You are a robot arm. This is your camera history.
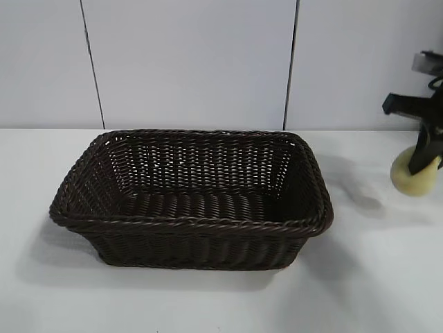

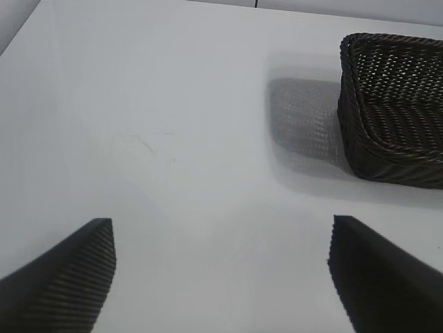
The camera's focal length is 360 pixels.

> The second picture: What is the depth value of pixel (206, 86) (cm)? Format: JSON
{"value_cm": 52.4}
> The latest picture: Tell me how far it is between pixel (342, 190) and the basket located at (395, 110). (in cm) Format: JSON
{"value_cm": 16.6}
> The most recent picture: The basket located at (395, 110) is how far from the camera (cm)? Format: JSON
{"value_cm": 51.2}
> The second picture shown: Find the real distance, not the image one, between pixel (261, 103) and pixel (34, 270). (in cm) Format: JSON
{"value_cm": 45.4}
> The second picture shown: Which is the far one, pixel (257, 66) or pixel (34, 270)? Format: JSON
{"value": "pixel (257, 66)"}
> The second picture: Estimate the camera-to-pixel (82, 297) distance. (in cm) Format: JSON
{"value_cm": 9.6}
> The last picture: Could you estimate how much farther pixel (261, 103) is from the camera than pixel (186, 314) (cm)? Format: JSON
{"value_cm": 18.8}
